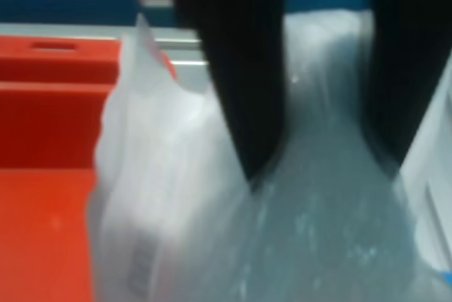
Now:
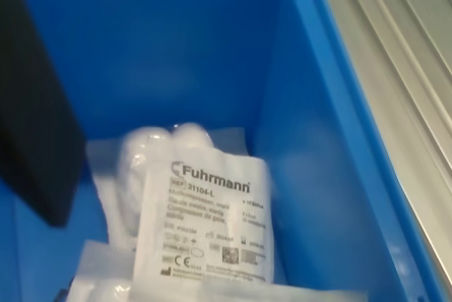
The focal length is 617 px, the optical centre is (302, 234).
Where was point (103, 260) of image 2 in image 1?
out of view
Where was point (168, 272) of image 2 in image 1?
out of view
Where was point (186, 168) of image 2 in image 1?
out of view
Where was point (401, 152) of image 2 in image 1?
out of view
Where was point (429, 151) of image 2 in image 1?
out of view
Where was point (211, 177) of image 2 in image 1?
out of view
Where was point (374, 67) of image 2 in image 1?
out of view
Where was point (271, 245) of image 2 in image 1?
out of view
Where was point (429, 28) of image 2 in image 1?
out of view
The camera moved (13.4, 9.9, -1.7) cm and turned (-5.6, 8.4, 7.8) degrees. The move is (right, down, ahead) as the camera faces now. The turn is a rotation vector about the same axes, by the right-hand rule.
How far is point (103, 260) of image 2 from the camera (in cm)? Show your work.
Same point in image 1: out of view, so can't triangulate
Depth by eye ≈ 29.2 cm
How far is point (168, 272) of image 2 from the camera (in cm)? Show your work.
Same point in image 1: out of view, so can't triangulate
Depth by eye ≈ 27.1 cm
